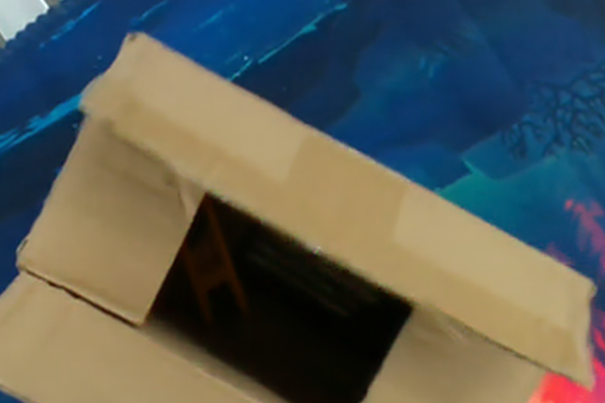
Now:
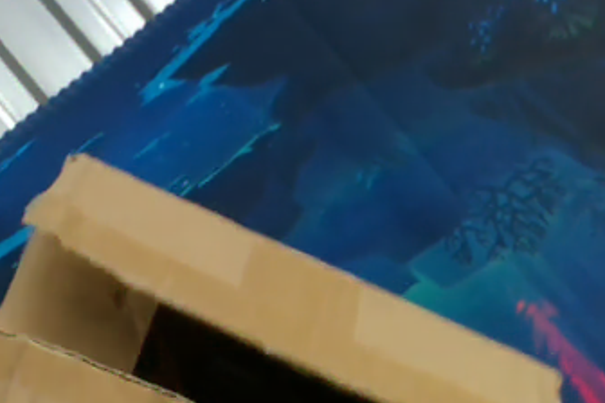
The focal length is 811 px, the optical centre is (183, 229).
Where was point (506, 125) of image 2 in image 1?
[580, 20]
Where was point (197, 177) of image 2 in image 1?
[257, 52]
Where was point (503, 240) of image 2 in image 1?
[560, 138]
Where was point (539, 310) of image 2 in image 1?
[586, 209]
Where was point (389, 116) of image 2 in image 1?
[461, 2]
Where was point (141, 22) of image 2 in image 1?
out of view
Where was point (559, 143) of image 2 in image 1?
out of view
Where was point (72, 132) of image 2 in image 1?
out of view
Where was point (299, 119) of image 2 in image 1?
out of view
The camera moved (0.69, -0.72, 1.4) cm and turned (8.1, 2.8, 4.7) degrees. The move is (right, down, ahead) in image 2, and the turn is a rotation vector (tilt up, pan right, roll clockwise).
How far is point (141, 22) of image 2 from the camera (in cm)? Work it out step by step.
Match in image 1: out of view, so can't triangulate
Depth ≈ 47.5 cm
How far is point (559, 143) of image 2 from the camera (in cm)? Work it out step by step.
Match in image 1: out of view, so can't triangulate
Depth ≈ 46.8 cm
